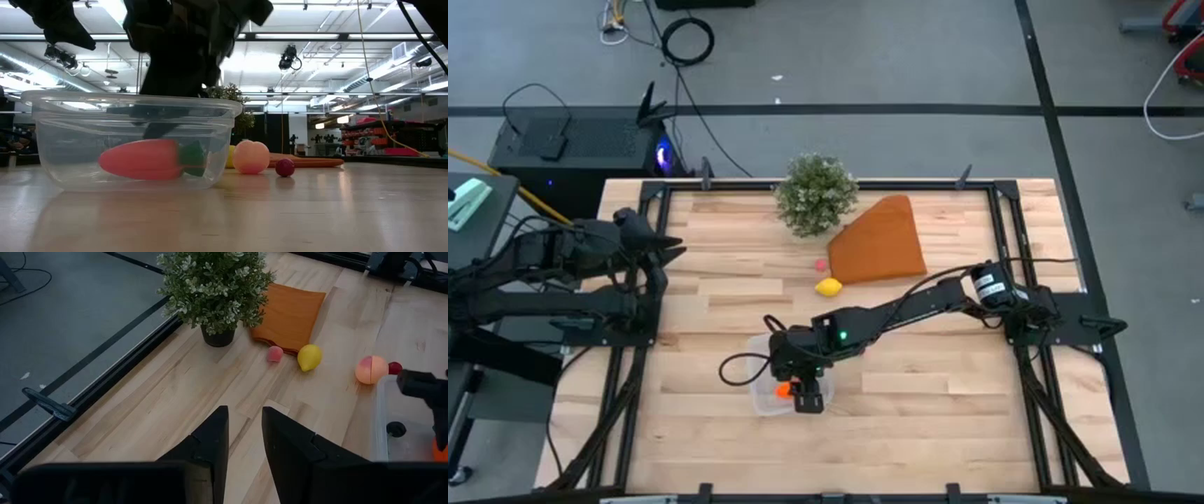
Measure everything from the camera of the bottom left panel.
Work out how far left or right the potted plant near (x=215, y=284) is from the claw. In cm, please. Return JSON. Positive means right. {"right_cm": -2.6}
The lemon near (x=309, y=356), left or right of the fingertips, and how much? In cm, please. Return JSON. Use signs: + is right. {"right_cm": 14.4}
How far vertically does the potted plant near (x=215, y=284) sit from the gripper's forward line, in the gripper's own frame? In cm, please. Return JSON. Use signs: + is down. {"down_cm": -7.5}
